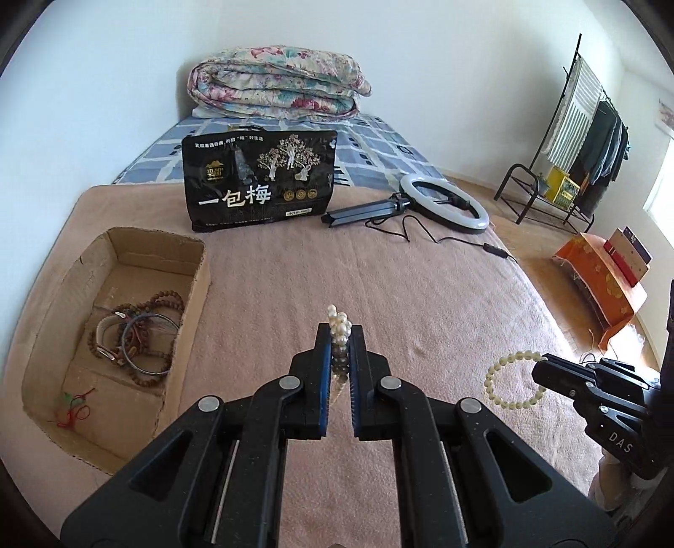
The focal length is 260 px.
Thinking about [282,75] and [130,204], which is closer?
[130,204]

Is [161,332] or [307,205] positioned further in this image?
[307,205]

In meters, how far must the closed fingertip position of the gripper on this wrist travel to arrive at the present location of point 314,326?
0.170

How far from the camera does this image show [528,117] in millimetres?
1477

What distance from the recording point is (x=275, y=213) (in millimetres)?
404

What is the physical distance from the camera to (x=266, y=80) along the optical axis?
802 mm

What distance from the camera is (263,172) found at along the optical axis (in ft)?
1.185

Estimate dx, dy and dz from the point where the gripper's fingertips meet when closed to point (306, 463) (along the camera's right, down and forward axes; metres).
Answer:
(-0.028, 0.145, 0.054)

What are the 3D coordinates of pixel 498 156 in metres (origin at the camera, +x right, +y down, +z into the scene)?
(1.353, -0.921, 1.743)

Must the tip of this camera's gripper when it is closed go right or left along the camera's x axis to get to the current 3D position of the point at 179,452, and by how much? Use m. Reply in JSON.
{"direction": "left", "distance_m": 0.043}

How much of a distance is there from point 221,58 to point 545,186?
7.323 ft

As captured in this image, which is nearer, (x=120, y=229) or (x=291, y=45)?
(x=120, y=229)

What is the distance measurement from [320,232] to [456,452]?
0.387 m

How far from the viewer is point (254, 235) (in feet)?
1.263

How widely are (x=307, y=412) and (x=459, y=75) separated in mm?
1975

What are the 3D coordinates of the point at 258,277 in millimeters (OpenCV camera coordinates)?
(-103, 16, 329)

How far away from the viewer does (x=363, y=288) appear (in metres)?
0.354

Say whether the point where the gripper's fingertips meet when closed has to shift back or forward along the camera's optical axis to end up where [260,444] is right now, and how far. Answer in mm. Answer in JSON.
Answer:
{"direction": "back", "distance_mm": 79}

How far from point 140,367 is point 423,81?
185.3 cm

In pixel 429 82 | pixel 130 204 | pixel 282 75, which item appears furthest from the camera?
pixel 429 82

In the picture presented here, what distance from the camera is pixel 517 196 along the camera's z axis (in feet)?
6.360

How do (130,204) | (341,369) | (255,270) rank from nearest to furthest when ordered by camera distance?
1. (341,369)
2. (255,270)
3. (130,204)

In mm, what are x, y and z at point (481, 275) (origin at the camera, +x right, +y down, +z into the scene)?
(274, 19, 439)

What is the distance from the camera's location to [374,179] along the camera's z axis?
2.147 feet

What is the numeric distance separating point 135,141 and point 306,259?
668mm

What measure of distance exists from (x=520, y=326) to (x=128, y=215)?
28.46 inches

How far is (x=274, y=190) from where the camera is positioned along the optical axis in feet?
1.251
